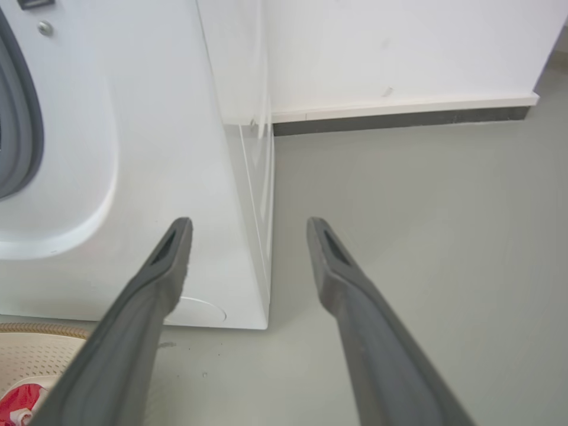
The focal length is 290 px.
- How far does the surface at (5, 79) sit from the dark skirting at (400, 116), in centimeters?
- ~84.7 cm
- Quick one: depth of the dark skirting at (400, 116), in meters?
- ~0.828 m
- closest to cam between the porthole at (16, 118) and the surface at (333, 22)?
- The porthole at (16, 118)
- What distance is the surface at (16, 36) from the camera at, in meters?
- ~0.161 m
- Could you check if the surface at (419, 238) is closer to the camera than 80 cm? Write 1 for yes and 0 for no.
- 1
